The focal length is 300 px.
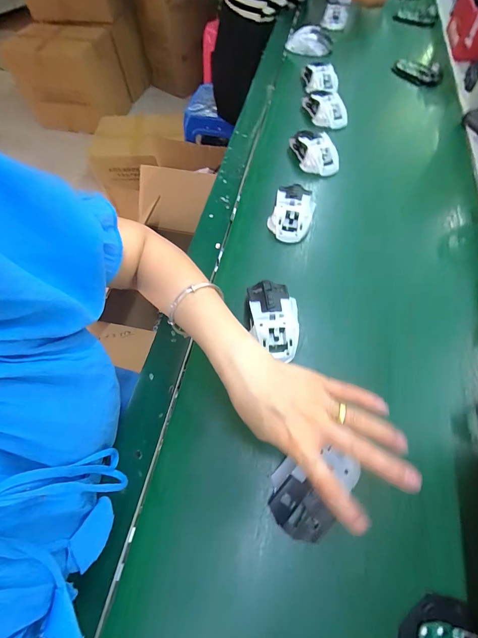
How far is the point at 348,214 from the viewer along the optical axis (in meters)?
0.54

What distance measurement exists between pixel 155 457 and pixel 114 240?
0.23 meters

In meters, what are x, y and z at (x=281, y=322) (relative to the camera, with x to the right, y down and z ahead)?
(0.052, 0.005, 0.360)

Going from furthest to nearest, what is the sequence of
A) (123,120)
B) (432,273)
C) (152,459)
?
1. (123,120)
2. (432,273)
3. (152,459)

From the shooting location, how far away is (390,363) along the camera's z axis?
54.7cm

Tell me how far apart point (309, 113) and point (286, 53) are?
9.88 inches

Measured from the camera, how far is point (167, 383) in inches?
14.08

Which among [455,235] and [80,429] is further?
[455,235]

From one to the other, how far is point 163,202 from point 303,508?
956 millimetres

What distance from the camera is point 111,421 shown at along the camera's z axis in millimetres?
274

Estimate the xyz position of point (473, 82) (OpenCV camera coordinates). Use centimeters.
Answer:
(49.0, -49.4, 62.3)

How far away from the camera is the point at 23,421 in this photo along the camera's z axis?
0.19 metres

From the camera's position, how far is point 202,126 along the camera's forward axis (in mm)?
1162

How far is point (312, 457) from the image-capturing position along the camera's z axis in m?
0.24

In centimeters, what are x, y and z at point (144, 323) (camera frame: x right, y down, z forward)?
(-24.1, 1.2, 75.7)

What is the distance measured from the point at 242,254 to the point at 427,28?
87.3 centimetres

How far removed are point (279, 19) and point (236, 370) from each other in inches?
40.85

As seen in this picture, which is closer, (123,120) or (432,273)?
(432,273)

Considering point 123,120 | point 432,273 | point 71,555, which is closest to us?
point 71,555

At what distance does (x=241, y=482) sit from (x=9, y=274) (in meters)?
0.31

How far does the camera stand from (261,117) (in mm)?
593

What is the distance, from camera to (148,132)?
1.23m

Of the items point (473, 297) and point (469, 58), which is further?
point (469, 58)
